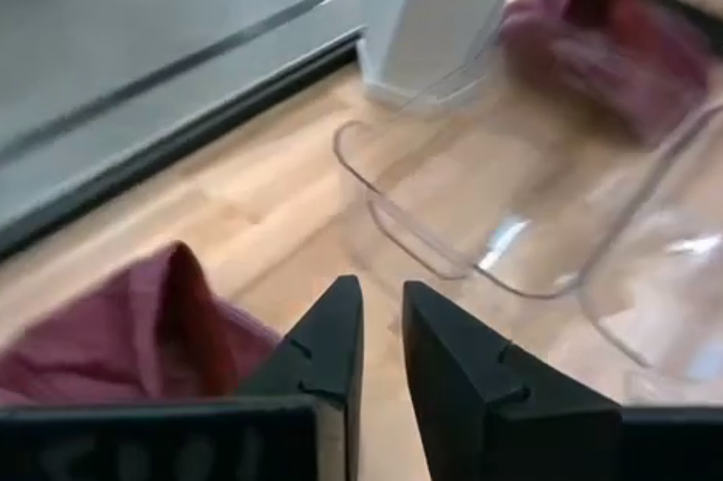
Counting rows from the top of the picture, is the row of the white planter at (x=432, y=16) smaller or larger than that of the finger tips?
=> smaller
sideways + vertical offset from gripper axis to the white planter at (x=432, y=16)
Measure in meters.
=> right: 0.063 m; up: 0.068 m
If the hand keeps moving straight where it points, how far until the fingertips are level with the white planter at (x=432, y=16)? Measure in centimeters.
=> approximately 34.3 cm
